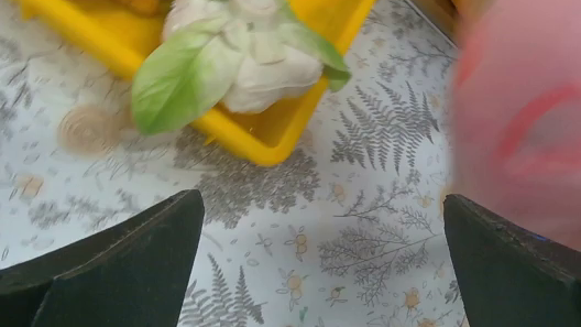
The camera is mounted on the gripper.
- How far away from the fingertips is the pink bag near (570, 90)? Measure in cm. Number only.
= 10.3
